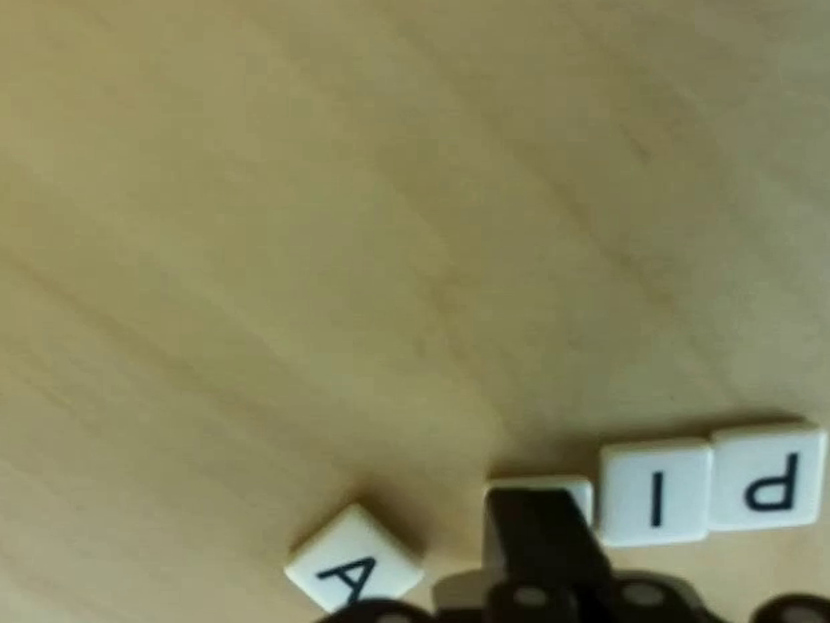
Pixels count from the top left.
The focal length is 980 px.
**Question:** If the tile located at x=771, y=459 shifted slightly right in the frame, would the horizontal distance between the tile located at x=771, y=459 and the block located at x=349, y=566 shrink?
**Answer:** no

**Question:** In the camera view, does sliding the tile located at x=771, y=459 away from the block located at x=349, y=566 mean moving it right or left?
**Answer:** right

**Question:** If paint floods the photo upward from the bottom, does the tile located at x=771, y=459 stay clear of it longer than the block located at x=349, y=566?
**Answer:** yes

